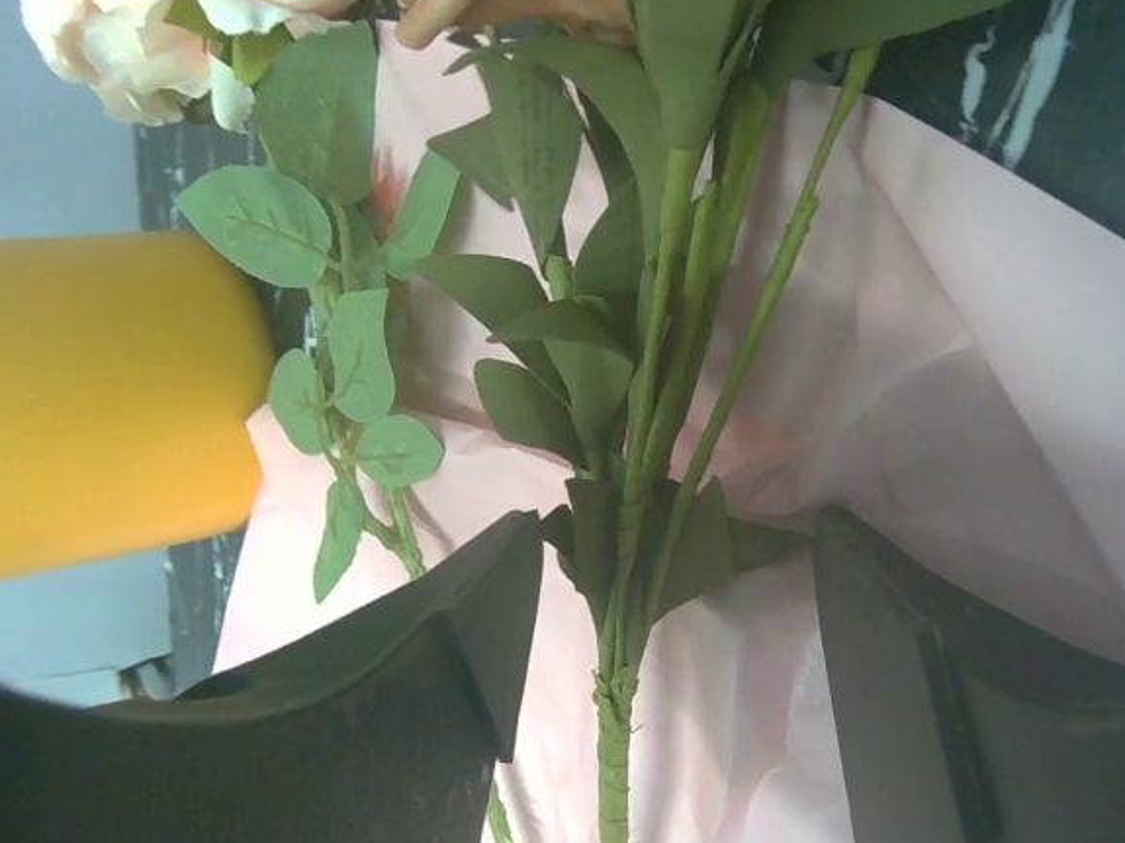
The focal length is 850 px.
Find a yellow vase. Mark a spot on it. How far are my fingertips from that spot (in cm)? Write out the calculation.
Where the fingertips would meet: at (677, 526), depth: about 14.9 cm
Yellow vase: at (67, 354), depth: about 26.6 cm
Forward = object depth - fingertip depth = 26.6 - 14.9 = 11.7 cm
Right of the fingertips: about -19.5 cm
Down from the fingertips: about -3.9 cm
Straight-line distance = sqrt(forward^2 + right^2 + down^2) = sqrt(11.7^2 + (-19.5)^2 + (-3.9)^2) = 23.1 cm
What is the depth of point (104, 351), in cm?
27.3
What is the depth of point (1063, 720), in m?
0.05
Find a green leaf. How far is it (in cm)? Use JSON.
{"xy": [257, 214], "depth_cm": 21.3}
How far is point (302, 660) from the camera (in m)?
0.08
